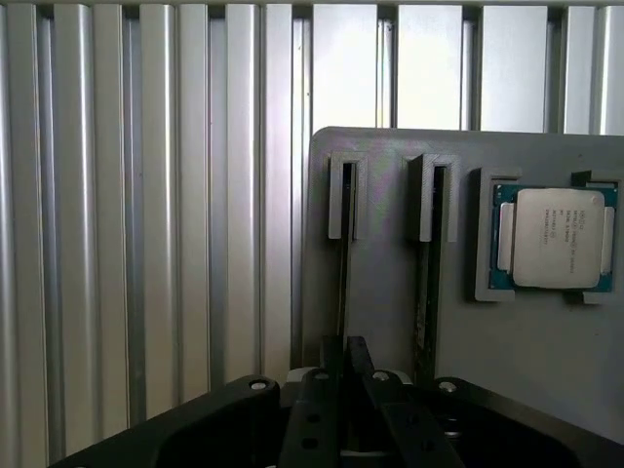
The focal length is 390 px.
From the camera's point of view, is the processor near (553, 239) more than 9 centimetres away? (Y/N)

Y

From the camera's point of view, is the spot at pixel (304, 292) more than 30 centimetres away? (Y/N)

N

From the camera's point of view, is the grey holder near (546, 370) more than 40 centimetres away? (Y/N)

N

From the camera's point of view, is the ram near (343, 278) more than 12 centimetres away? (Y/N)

Y

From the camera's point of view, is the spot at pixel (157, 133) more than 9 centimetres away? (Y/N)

Y

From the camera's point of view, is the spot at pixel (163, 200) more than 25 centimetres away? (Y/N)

N

